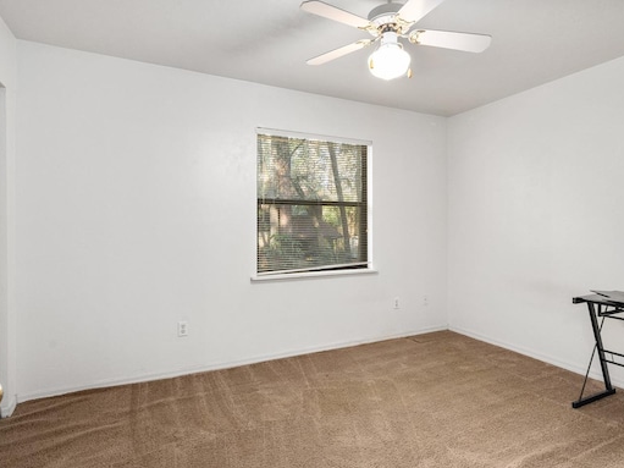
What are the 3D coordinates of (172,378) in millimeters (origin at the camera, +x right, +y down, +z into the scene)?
(-1095, 1132, 3047)

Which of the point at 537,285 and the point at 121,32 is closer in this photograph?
the point at 121,32

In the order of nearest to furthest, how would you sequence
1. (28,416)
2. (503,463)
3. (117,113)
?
(503,463), (28,416), (117,113)

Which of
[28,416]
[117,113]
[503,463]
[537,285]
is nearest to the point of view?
[503,463]

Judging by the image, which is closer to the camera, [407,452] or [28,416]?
[407,452]

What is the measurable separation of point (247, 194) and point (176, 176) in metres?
0.60

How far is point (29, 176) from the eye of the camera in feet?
8.63

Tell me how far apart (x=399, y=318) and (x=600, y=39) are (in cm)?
288

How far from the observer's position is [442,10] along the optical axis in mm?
2164

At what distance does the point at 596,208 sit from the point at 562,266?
0.56 m

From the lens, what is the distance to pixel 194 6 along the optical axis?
7.19ft

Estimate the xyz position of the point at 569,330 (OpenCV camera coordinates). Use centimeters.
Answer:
(215, 80, 317)

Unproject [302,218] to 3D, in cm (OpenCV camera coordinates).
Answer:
(-9, -15, 365)

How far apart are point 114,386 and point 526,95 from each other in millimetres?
4225

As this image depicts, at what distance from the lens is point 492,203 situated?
12.6 feet

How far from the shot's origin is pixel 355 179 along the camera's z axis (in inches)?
154

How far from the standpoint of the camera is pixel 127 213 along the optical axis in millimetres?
2918

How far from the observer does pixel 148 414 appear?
97.0 inches

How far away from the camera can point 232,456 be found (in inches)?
79.9

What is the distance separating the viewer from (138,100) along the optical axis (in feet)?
9.65

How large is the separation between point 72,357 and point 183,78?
225 centimetres

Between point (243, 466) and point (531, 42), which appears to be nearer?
point (243, 466)

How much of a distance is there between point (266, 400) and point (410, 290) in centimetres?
211
